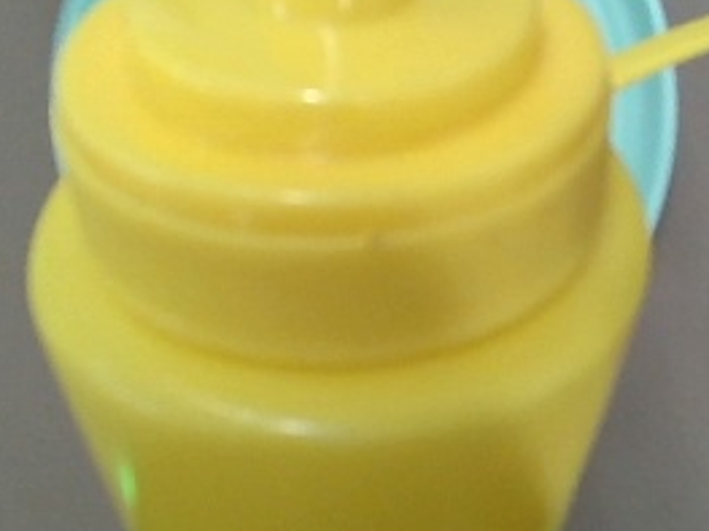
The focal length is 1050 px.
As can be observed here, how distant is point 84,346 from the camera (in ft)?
0.208

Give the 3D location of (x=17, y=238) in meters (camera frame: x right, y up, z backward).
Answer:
(-0.120, 0.010, -0.389)

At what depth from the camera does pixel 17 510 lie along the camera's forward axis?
0.406 meters

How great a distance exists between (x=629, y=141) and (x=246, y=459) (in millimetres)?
267

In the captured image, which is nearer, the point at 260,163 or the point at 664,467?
the point at 260,163

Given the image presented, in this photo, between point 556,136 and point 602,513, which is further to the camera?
point 602,513

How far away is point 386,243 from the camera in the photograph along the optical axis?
0.056 meters

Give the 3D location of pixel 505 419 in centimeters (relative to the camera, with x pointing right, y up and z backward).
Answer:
(0.9, -0.9, -6.2)

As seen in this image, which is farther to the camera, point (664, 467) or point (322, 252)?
point (664, 467)

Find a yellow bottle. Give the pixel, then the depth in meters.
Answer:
(335, 367), 0.059 meters

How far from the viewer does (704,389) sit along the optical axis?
331 millimetres

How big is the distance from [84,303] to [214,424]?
11 mm

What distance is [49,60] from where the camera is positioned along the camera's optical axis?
1.230 feet

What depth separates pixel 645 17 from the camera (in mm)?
297

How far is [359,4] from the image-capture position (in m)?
0.059

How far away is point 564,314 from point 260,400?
0.020 metres

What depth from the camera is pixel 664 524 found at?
0.341m
